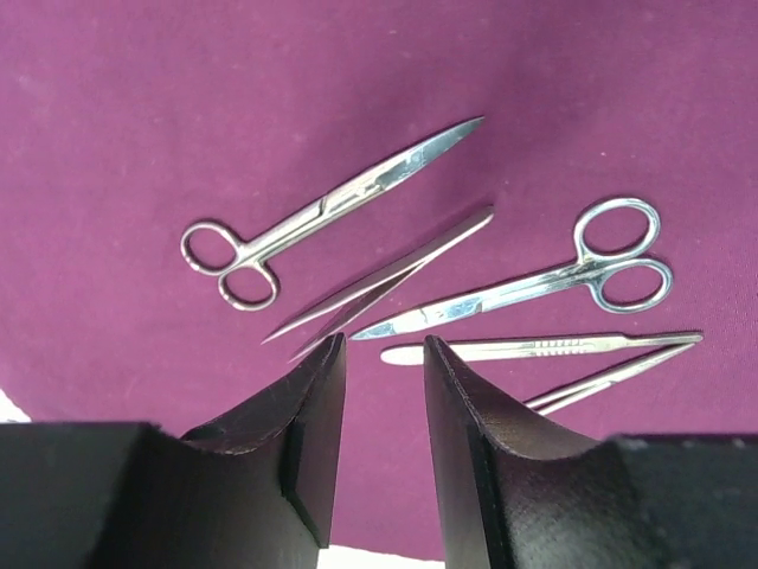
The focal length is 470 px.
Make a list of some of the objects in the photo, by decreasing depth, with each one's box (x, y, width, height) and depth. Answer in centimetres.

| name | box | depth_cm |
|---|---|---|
| metal tweezers | [381, 332, 321, 83] | 22.7 |
| silver scissors | [525, 343, 169, 73] | 22.7 |
| silver scissors | [380, 332, 324, 34] | 22.2 |
| metal tweezers | [262, 206, 232, 154] | 20.6 |
| silver scalpel handle | [450, 337, 173, 25] | 20.3 |
| silver scissors | [352, 197, 321, 143] | 17.6 |
| silver scissors | [180, 117, 303, 194] | 16.7 |

